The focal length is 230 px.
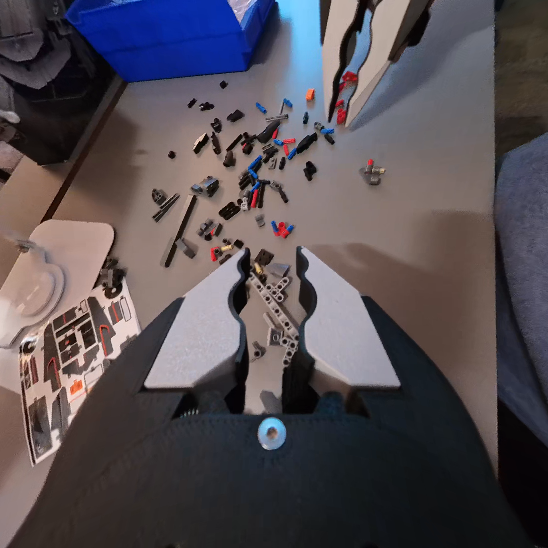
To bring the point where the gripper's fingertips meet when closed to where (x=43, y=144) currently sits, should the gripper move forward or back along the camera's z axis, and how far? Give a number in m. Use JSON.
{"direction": "forward", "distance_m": 0.227}

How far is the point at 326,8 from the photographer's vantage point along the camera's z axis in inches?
8.26

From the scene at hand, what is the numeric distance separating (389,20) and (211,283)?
0.268 meters

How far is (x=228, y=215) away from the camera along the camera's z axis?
0.917ft

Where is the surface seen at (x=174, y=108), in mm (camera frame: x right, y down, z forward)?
(-166, -276, 384)

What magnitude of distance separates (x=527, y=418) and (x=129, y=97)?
684 millimetres

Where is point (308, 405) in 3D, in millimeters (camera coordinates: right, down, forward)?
(30, 113, 197)

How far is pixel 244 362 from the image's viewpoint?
7.5 cm

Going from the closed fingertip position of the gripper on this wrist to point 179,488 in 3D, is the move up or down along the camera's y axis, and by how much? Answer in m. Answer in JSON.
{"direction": "down", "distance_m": 0.055}

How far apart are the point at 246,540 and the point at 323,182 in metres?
0.282

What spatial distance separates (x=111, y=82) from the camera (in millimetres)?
463

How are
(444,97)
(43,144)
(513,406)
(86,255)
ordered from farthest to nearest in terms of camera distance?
(43,144) > (86,255) > (444,97) > (513,406)

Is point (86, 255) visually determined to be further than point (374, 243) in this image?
Yes

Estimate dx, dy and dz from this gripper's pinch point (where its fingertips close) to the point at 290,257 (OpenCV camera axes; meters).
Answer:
(0.018, -0.002, 0.095)

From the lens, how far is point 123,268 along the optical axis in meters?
0.299

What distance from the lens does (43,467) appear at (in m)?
0.237

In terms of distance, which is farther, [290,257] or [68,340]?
[68,340]

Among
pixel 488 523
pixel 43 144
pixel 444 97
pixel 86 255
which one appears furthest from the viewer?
pixel 43 144

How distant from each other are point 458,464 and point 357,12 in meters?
0.311

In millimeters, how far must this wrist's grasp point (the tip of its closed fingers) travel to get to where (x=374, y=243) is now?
128

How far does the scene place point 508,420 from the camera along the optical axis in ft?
0.775

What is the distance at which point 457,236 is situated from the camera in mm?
213

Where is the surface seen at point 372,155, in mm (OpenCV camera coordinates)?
(112, -136, 264)

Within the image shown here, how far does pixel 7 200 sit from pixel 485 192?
715 millimetres

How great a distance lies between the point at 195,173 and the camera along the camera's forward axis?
12.77 inches

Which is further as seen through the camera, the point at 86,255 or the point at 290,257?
the point at 86,255

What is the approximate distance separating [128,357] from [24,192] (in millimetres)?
556
